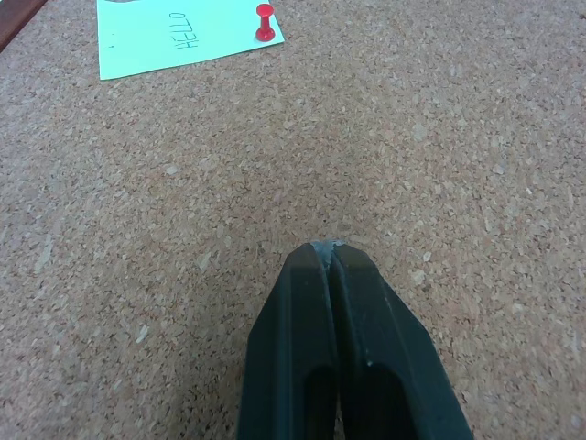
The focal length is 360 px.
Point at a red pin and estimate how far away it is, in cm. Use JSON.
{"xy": [266, 21], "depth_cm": 14.4}
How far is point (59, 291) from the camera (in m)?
0.104
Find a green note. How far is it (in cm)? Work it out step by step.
Location: (175, 41)
Edges: (97, 40), (282, 33)
Apparent span = √((282 − 97)² + (40 − 33)²) = 185 px
Physical span ≈ 8.1 cm
Distance = focal length × physical span ÷ apparent span = 360 × 8.1 ÷ 185 = 15.8 cm
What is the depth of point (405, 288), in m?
0.102
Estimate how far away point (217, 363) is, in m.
0.094
